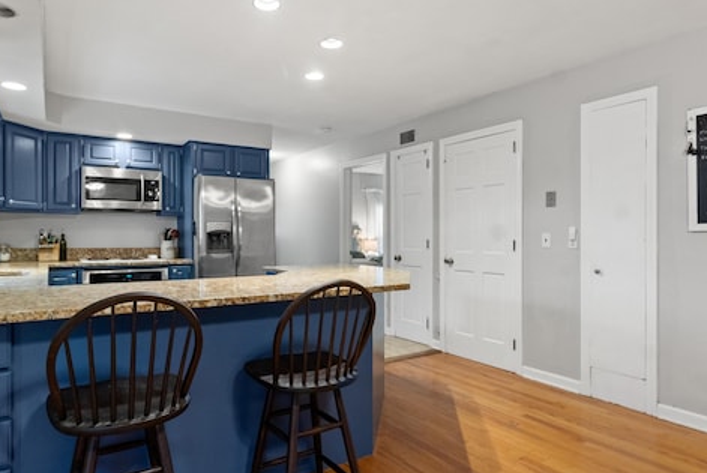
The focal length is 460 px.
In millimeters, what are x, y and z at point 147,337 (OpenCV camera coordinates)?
(-824, 401, 1805)

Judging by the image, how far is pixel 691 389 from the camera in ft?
9.89

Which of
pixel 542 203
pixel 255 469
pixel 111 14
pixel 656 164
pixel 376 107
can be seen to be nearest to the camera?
pixel 255 469

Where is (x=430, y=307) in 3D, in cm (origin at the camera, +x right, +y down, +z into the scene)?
(79, 74, 491)

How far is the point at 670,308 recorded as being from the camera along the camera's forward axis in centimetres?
311

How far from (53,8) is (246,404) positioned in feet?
7.77

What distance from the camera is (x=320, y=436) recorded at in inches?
88.0

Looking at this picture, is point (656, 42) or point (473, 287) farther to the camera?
point (473, 287)

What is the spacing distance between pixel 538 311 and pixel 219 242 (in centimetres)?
312

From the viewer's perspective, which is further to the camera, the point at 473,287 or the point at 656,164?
the point at 473,287

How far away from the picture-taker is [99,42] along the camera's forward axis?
115 inches

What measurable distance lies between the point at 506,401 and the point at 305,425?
1.74 m

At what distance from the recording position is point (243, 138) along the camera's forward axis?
5080 millimetres

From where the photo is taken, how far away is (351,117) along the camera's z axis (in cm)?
494

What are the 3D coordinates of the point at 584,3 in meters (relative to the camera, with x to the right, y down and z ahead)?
(1.26, -1.28, 2.61)

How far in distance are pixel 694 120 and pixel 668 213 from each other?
0.59 meters

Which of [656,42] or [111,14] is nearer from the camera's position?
[111,14]

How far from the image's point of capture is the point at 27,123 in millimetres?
4157

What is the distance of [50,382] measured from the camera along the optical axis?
51.6 inches

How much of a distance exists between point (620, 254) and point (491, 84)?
1.67 metres

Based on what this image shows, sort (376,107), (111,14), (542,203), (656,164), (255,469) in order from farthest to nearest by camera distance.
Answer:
(376,107), (542,203), (656,164), (111,14), (255,469)

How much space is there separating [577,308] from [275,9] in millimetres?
2967

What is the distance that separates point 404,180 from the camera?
17.0ft
